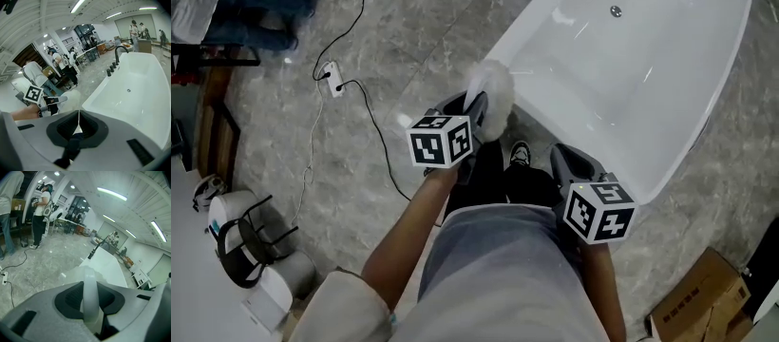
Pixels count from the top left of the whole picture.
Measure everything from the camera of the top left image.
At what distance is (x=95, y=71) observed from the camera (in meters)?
2.08

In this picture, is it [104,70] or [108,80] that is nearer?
[108,80]

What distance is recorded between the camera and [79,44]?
724.8 cm

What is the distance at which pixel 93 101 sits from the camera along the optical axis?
472mm

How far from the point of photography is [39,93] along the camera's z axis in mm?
141

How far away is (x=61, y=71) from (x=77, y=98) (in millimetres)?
2689

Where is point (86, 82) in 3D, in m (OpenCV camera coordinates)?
(0.031, -0.111, 1.772)

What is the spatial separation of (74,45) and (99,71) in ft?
28.34

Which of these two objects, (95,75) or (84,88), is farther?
(95,75)

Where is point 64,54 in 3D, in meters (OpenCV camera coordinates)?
(-0.623, -0.976, 1.329)

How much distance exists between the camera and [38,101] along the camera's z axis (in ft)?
0.42

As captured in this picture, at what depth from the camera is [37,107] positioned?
0.13 m

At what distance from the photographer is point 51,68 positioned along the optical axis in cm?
193.4

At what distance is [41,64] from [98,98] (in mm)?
3827

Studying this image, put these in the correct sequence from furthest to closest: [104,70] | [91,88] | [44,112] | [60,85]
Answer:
[60,85] → [104,70] → [91,88] → [44,112]

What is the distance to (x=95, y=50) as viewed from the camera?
119.62 inches

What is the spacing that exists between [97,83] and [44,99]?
1429 mm
